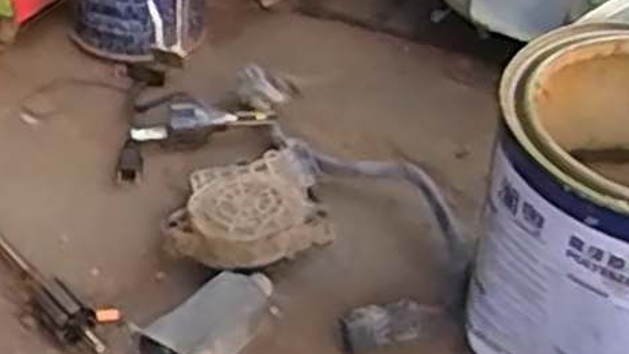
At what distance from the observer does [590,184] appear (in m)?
0.398

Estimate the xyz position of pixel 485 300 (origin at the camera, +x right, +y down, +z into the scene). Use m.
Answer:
(0.082, 0.060, 0.486)

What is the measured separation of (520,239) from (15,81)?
0.440 m

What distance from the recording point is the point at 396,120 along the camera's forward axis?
69.3cm

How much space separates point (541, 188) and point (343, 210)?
0.709 ft

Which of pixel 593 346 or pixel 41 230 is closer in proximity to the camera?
pixel 593 346

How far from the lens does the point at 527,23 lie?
2.564 ft

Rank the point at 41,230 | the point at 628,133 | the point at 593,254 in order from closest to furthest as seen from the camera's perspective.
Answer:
1. the point at 593,254
2. the point at 628,133
3. the point at 41,230

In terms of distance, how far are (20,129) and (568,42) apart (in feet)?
1.262

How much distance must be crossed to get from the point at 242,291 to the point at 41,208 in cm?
16.4

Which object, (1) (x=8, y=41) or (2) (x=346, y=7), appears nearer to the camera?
(1) (x=8, y=41)

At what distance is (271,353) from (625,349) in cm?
18.4

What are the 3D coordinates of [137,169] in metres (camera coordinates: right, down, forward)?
(-0.113, -0.005, 0.633)

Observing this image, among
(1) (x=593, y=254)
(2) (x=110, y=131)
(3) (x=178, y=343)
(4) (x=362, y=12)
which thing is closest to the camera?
(1) (x=593, y=254)

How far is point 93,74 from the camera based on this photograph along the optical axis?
0.732 metres

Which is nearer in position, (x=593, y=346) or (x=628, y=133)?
(x=593, y=346)

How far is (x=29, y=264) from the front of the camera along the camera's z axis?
56.7 cm

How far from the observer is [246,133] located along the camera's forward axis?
0.664 m

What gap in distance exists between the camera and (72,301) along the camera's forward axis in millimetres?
530

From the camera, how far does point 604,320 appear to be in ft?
1.389

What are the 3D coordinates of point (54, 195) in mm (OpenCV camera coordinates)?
(-166, 11, 627)

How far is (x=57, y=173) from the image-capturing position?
25.54 inches

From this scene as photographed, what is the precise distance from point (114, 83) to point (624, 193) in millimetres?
428
